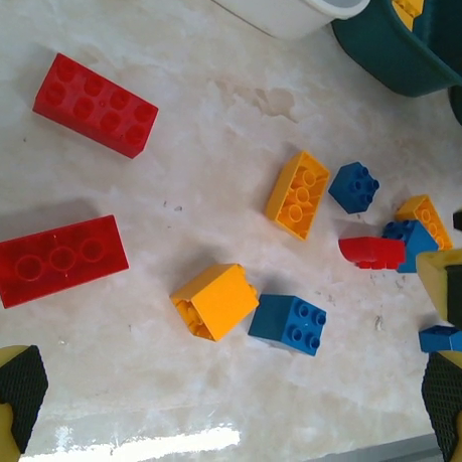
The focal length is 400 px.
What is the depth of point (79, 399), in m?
0.22
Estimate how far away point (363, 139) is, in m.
0.38
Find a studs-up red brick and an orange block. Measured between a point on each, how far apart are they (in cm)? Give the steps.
Studs-up red brick: at (95, 105), depth ≈ 22.5 cm
Orange block: at (213, 301), depth ≈ 23.7 cm
Difference in the image plane ≈ 13.3 cm
Depth difference = 23.7 − 22.5 = 1.2 cm
Straight-line distance = √(difference in the image plane² + depth difference²) = √(13.3² + 1.2²) = 13.4 cm
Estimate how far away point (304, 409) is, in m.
0.30
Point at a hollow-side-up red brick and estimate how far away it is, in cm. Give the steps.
Pixel: (56, 261)
Edges: (49, 231), (66, 287)
Size in the image = √((66 − 49)² + (287 − 231)²) = 59 px
Physical size ≈ 3.1 cm
Depth = focal length × physical size / size in the image = 400 × 3.1 / 59 = 21.0 cm
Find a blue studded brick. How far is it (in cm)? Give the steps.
Pixel: (288, 323)
Edges: (282, 344), (297, 297)
Size in the image = √((297 − 282)² + (344 − 297)²) = 49 px
Physical size ≈ 3.2 cm
Depth = focal length × physical size / size in the image = 400 × 3.2 / 49 = 26.1 cm
